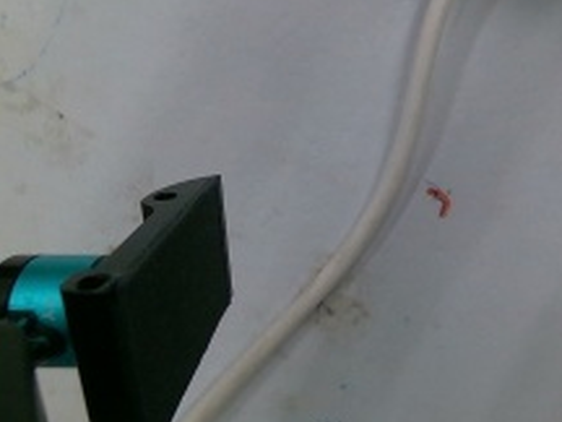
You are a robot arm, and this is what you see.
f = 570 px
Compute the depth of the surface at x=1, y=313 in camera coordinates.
87 mm.
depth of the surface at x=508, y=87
Estimated at 185 mm.
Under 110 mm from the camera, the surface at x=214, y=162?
no
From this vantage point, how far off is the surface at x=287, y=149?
Close to 204 mm.
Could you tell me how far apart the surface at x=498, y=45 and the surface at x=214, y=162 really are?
About 109 mm.
